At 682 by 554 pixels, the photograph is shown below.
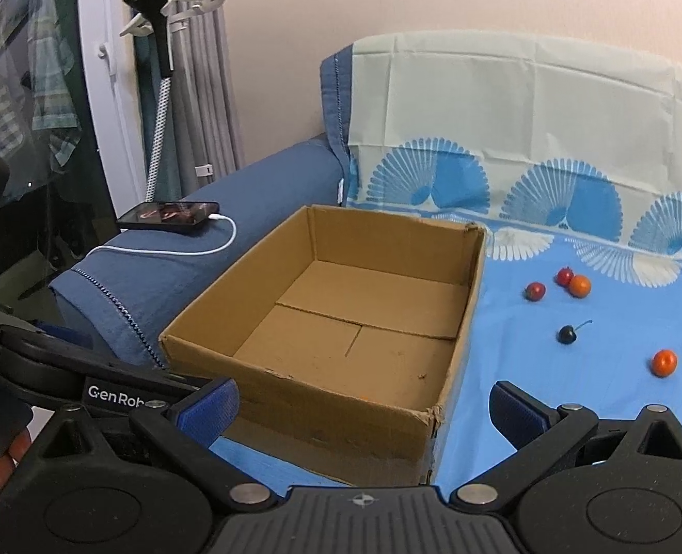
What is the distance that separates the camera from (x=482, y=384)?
442mm

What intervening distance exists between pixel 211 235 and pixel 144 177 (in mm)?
807

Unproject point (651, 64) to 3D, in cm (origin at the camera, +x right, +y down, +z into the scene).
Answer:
(63.4, -45.6, 51.3)

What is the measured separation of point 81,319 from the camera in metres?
0.383

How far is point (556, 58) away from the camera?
1.996 ft

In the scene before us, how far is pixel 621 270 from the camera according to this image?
1.974 ft

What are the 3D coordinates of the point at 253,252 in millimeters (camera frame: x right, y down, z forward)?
(-117, -34, 509)

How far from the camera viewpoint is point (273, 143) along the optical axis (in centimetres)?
117.9

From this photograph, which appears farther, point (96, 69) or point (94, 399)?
point (96, 69)

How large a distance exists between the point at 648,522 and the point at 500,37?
2.846 ft

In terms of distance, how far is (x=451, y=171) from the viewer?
78.1 centimetres

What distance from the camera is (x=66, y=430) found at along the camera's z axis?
7.2 cm

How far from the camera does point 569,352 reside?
461mm

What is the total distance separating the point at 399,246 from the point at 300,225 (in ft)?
0.524

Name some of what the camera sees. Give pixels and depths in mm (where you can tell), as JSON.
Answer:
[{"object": "dark cherry", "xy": [567, 334], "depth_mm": 473}, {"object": "blue sheet", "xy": [601, 410]}, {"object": "orange-red fruit", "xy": [664, 362], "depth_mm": 379}]

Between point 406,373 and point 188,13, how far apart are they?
3.021 ft

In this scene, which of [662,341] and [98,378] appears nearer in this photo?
[98,378]

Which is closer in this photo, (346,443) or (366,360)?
(346,443)
